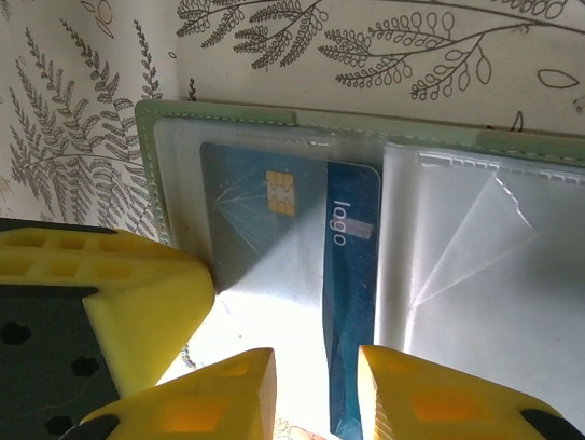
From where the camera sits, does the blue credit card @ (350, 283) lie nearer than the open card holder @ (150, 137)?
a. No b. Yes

b.

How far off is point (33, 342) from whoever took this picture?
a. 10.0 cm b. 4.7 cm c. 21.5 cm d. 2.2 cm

a.

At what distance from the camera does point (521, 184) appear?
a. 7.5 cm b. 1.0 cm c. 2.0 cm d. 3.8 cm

a.

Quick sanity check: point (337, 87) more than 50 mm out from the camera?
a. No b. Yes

b.

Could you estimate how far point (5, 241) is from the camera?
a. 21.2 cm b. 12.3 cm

b.

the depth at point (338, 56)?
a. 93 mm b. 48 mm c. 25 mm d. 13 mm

a.

